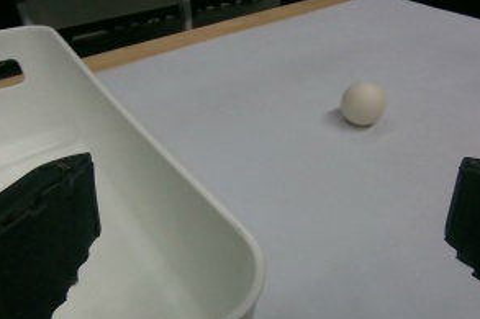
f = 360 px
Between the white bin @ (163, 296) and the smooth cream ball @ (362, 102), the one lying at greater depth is the smooth cream ball.
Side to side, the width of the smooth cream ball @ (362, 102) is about 1.5 inches.
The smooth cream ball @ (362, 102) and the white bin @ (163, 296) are 9.0 inches apart.
